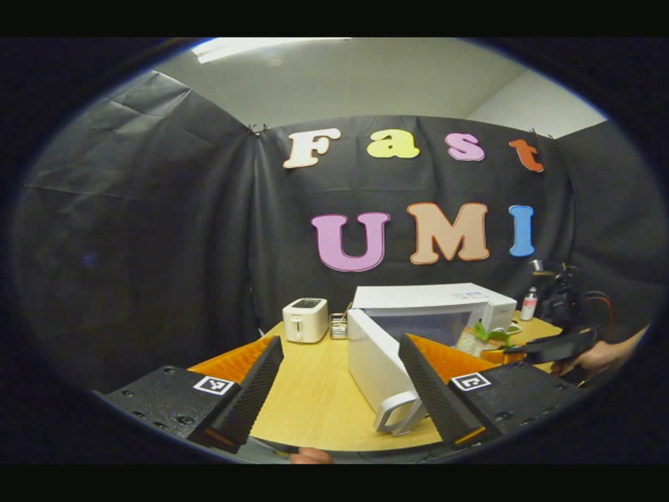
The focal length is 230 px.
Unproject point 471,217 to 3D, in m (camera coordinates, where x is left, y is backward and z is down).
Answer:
(-0.585, -0.813, -0.165)

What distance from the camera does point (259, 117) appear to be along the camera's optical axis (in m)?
1.224

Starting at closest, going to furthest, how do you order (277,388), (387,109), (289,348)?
(277,388) → (289,348) → (387,109)

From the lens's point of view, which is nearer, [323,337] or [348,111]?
[323,337]

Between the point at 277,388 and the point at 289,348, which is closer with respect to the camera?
the point at 277,388

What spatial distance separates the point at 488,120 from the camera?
0.845 metres

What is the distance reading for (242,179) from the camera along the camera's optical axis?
88.9cm

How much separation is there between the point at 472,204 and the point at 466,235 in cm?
16.0

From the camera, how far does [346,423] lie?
31.4cm

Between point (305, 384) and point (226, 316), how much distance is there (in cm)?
50.2

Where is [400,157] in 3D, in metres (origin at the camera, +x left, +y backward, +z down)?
(-0.280, -0.848, -0.455)

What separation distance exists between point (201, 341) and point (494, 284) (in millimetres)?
1245

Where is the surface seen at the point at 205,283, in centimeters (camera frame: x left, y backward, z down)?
(48.4, -72.3, 13.5)

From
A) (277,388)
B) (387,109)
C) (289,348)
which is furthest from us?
(387,109)

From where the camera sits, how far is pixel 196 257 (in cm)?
69.1

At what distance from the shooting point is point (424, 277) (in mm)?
846

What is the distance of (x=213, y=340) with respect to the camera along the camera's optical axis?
28.36 inches

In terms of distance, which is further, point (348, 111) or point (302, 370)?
point (348, 111)

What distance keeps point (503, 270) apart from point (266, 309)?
1097mm

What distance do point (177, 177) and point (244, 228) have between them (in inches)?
15.66

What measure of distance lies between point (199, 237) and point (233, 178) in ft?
1.137

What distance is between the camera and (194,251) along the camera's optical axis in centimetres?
68.2

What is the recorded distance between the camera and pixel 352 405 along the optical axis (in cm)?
38.4
